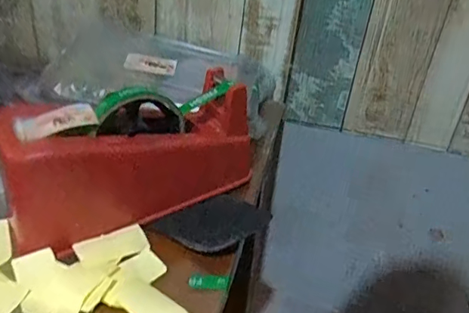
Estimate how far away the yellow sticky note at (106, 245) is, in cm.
39.6
